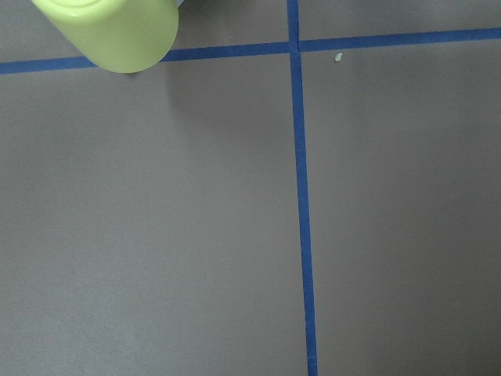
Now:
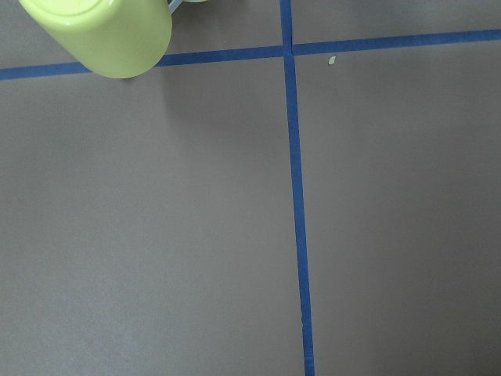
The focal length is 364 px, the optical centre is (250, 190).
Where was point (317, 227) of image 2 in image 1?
[321, 226]
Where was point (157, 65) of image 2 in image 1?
[163, 60]
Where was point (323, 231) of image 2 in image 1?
[328, 230]
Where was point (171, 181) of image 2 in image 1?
[175, 178]
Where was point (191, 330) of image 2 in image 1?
[193, 328]
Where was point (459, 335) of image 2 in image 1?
[463, 336]
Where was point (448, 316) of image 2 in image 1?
[453, 317]
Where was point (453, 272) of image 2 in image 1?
[458, 272]
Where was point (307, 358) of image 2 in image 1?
[310, 357]
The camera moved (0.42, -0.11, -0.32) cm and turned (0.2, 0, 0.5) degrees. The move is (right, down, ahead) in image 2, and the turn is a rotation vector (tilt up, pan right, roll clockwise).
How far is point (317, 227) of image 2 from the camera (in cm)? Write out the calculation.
In image 1: (321, 226)
Lens distortion: small
Without the rotation = (321, 226) rotated by (-0.2, 0, -0.5) degrees = (321, 227)
Shift in x = 321 - 317 = 4 px, too small to triangulate
Depth ≈ 35.4 cm
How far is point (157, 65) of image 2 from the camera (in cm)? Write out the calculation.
In image 1: (163, 60)
Lens distortion: small
Without the rotation = (163, 60) rotated by (-0.2, 0, -0.5) degrees = (162, 62)
Shift in x = 162 - 157 = 5 px, too small to triangulate
Depth ≈ 33.4 cm
